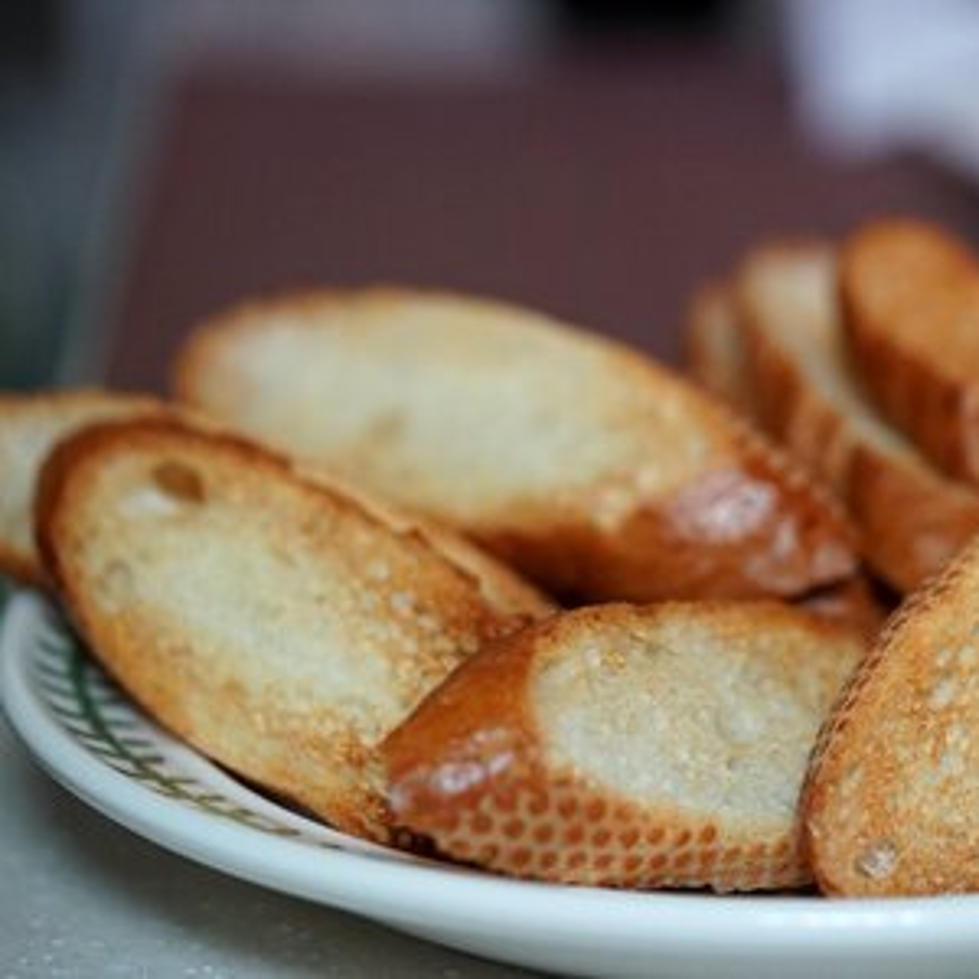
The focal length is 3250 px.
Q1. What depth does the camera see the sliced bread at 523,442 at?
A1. 491mm

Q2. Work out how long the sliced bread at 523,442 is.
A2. 103mm

